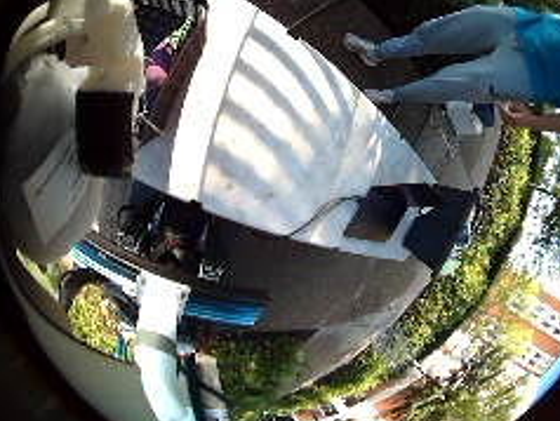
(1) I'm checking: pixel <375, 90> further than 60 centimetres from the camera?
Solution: Yes.
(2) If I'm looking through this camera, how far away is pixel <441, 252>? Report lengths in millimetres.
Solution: Estimated at 674 millimetres.
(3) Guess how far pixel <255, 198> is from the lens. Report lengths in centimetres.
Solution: It's roughly 56.7 centimetres from the lens.
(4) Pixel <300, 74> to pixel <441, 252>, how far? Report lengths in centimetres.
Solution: It comes to 101.7 centimetres.
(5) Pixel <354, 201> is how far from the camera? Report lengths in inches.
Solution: It's about 26.9 inches away.
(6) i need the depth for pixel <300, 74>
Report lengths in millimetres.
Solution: The camera is 409 millimetres from pixel <300, 74>.
